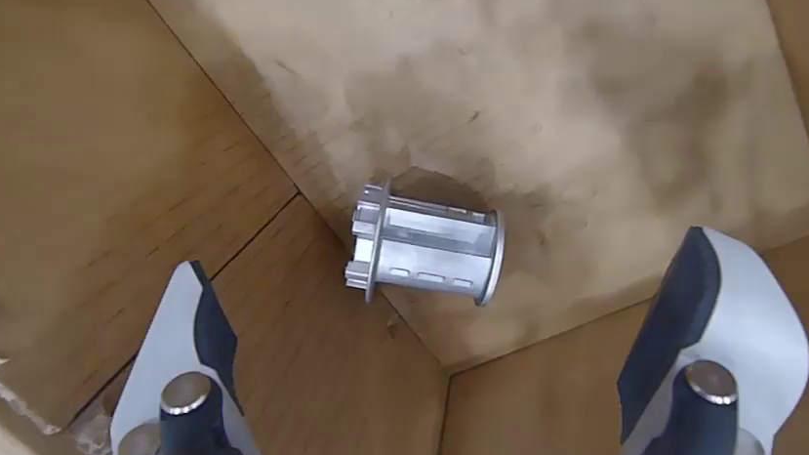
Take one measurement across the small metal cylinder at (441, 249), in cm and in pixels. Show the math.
Physical span ≈ 6.4 cm
Endpoints: (354, 237), (502, 259)
Span in pixels = √((502 - 354)² + (259 - 237)²) = 150 px
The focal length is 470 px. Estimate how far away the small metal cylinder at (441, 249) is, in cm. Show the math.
Depth = focal length × physical span / span in pixels = 470 × 6.4 / 150 = 20.1 cm
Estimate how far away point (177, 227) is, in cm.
16.9
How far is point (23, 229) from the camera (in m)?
0.124
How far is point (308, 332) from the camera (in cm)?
20.4
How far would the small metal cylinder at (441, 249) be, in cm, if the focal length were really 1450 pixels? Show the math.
Depth = focal length × physical span / span in pixels = 1450 × 6.4 / 150 = 61.9 cm
